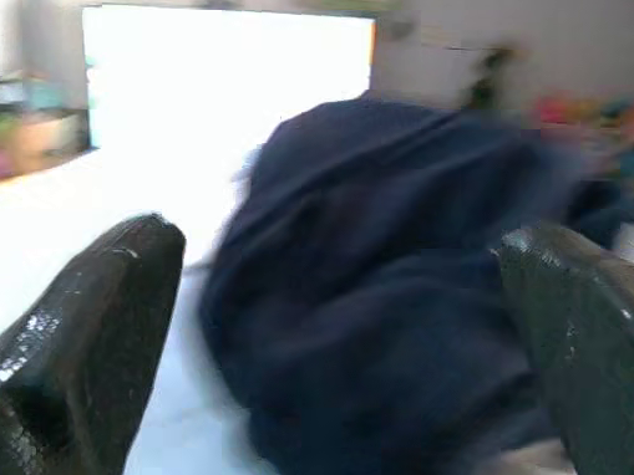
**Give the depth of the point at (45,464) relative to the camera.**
61 mm

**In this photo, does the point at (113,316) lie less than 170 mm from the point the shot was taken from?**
Yes

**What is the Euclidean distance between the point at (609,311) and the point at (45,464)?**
76 mm

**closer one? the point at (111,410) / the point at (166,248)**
The point at (111,410)

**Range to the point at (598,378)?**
74 mm

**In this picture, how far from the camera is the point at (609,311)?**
72 mm

